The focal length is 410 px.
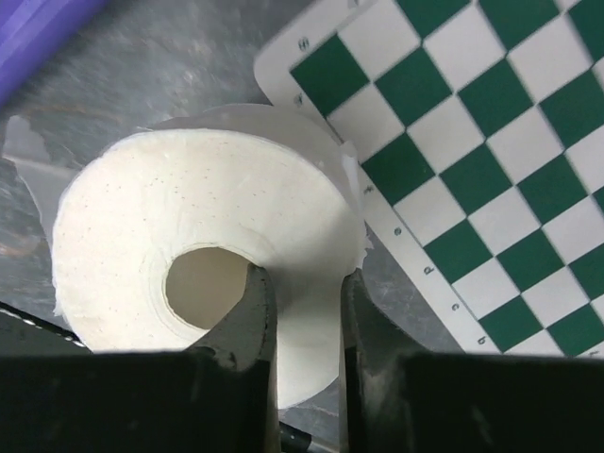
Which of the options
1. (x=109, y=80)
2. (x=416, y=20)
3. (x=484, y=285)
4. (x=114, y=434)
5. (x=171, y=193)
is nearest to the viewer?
(x=114, y=434)

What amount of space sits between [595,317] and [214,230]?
0.302 meters

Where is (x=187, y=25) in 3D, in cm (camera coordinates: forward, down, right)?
(25.1, -12.2, -7.0)

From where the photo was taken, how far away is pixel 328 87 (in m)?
0.255

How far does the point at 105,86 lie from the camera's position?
26.6cm

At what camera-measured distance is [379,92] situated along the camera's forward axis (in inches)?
10.00

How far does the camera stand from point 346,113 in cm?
26.0

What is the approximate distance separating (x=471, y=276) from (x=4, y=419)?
11.65 inches

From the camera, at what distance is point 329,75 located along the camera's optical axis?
0.253 metres

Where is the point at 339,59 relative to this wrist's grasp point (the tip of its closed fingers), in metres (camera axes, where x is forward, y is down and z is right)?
(0.101, -0.120, 0.018)

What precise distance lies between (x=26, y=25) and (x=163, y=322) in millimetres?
194

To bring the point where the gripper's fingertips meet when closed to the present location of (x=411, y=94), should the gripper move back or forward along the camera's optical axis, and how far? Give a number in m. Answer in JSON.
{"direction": "forward", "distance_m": 0.104}

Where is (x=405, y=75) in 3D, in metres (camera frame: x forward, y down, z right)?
(0.250, -0.094, 0.064)

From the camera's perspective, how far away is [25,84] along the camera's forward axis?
0.268 meters

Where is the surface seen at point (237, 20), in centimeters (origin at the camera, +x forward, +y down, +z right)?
(24.8, -12.5, -3.9)

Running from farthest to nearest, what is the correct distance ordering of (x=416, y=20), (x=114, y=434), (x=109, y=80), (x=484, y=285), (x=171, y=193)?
(x=484, y=285) → (x=109, y=80) → (x=416, y=20) → (x=171, y=193) → (x=114, y=434)

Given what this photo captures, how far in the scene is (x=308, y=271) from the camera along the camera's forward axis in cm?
13.7

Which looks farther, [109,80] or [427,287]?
[427,287]

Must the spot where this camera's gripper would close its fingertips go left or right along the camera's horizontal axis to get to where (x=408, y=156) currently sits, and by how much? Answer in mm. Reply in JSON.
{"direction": "right", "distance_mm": 65}

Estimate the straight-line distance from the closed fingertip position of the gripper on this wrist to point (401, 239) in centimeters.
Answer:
14.9

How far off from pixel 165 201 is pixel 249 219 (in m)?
0.027

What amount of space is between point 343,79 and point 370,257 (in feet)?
0.398

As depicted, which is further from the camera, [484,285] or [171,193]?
[484,285]

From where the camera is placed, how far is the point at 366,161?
26.8cm

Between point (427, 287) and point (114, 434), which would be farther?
point (427, 287)

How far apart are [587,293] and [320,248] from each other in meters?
0.257

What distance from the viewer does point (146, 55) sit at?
258 millimetres
